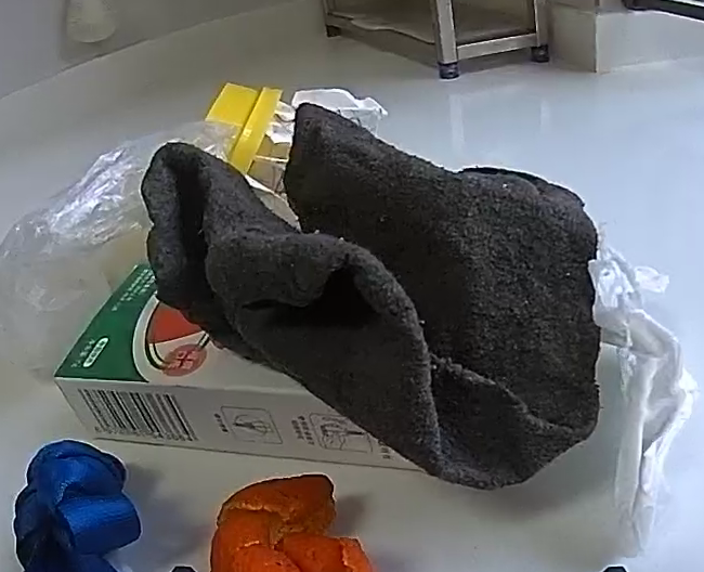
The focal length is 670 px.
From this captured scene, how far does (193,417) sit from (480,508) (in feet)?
0.234

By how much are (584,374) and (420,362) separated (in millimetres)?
36

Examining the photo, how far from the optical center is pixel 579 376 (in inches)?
4.67

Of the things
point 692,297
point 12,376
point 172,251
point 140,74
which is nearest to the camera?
point 172,251

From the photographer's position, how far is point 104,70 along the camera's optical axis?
1.722 ft

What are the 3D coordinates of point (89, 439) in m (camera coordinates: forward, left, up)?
(0.178, 0.076, -0.041)

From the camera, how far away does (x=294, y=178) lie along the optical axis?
0.496 ft

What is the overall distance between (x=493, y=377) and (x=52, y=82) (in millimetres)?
524

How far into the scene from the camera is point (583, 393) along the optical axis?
0.385ft

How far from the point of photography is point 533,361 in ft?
0.388

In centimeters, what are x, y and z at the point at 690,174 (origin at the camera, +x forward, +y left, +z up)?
(26.1, -14.4, 5.4)

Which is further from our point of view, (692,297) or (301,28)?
(301,28)

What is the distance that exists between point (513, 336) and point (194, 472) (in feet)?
0.292

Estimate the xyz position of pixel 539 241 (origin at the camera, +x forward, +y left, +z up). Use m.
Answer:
(0.126, -0.036, 0.009)

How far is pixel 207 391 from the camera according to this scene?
0.149 metres

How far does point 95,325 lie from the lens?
0.177 metres

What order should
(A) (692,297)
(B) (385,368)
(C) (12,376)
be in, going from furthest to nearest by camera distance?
1. (C) (12,376)
2. (A) (692,297)
3. (B) (385,368)

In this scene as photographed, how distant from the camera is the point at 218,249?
0.118 m

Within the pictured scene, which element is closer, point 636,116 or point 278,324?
point 278,324

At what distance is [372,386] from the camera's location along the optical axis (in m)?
0.114

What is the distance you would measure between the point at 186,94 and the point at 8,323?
337mm

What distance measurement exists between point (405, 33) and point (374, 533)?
38.5 cm

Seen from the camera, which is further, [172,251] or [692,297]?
[692,297]
